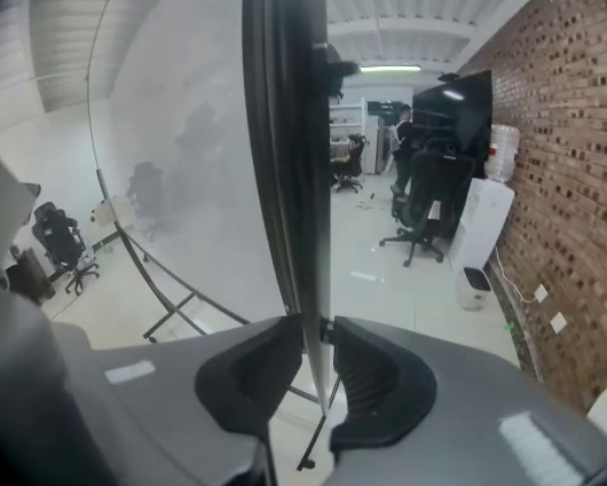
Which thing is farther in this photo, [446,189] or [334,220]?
[334,220]

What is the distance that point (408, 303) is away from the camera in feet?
3.642

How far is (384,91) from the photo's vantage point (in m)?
2.850

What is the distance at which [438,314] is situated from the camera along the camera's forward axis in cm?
97.2

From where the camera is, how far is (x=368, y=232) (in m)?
1.998

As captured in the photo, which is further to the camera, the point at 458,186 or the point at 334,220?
the point at 334,220

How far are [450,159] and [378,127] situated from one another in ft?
13.552

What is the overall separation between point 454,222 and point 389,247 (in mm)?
682

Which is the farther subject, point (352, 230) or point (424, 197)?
point (352, 230)

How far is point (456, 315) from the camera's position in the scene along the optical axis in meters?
0.919

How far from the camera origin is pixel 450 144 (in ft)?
2.815

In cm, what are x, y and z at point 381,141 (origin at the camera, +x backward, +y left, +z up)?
(-412.5, -222.1, 288.9)

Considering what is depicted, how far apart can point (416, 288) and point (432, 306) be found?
20.0cm

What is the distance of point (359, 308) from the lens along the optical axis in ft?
3.774

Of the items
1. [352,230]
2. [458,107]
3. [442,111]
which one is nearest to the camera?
[458,107]

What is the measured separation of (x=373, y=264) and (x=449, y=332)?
83.3cm

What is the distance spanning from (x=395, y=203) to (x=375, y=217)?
92.7cm

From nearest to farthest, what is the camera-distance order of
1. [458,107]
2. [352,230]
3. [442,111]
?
[458,107], [442,111], [352,230]

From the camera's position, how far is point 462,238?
1.120 metres

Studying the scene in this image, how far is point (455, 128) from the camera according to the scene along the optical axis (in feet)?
3.144

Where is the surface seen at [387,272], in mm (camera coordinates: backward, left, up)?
(-1397, -729, -266)

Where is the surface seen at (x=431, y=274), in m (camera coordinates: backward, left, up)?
(-1.282, -1.112, -0.300)

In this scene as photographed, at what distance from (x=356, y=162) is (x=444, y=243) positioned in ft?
7.483
